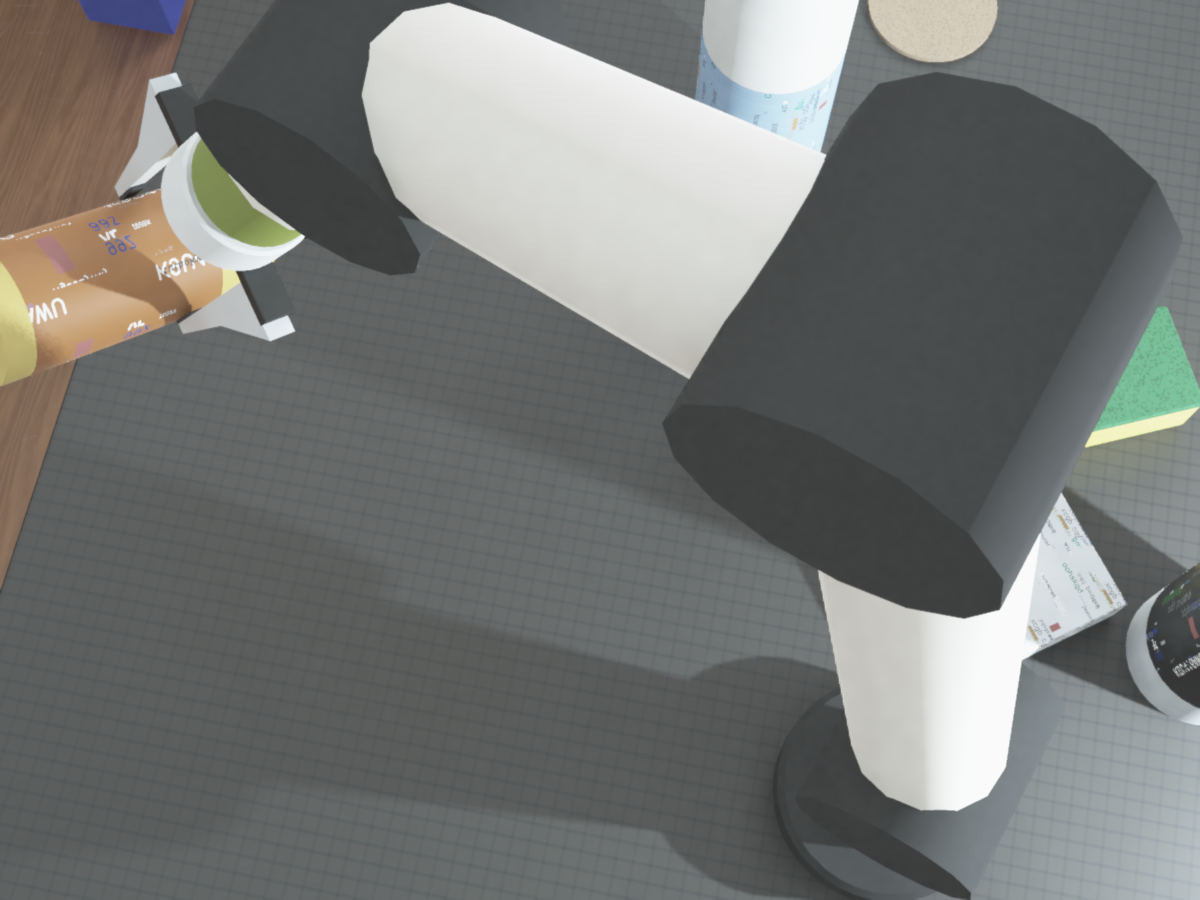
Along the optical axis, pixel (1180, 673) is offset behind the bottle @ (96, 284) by 18.7 cm.
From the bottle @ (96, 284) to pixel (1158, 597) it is 63.4 cm.
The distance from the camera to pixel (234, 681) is 99.2 cm.
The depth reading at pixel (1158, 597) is 96.1 cm.
